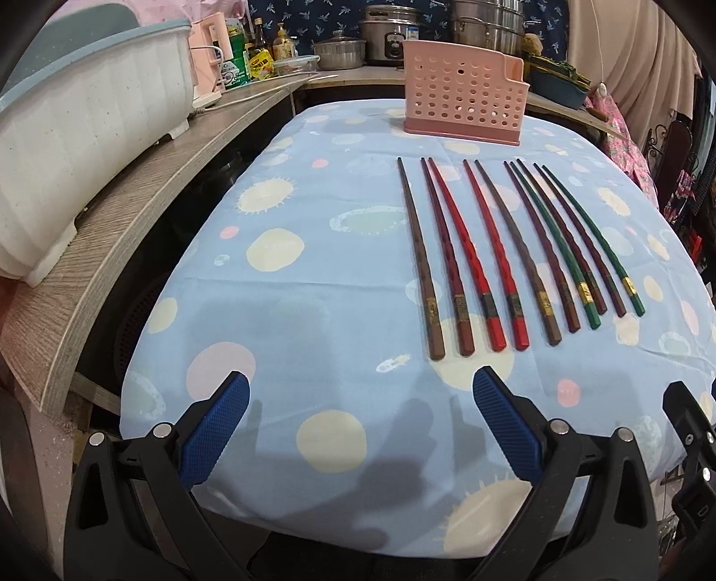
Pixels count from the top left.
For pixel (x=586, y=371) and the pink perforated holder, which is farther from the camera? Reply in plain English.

The pink perforated holder lies farther out.

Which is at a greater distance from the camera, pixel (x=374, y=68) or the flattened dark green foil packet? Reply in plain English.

I can't spot any flattened dark green foil packet.

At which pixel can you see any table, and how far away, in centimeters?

(x=313, y=290), 19 cm

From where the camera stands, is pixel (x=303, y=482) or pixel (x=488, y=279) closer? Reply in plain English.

It's pixel (x=303, y=482).

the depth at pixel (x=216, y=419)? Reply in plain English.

About 8 cm.

